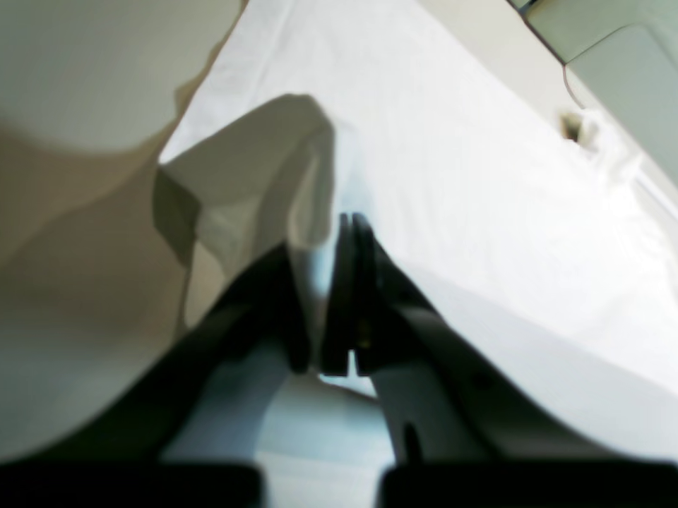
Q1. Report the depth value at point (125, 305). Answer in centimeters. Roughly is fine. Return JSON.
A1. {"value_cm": 16}

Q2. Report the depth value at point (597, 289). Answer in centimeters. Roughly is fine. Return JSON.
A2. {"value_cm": 41}

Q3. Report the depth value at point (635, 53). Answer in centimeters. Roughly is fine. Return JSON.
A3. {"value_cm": 55}

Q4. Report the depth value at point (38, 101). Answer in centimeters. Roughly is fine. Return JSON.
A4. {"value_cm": 17}

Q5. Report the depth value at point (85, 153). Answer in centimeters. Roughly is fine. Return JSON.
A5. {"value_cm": 17}

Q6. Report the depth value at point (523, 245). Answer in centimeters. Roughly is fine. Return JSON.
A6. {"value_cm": 35}

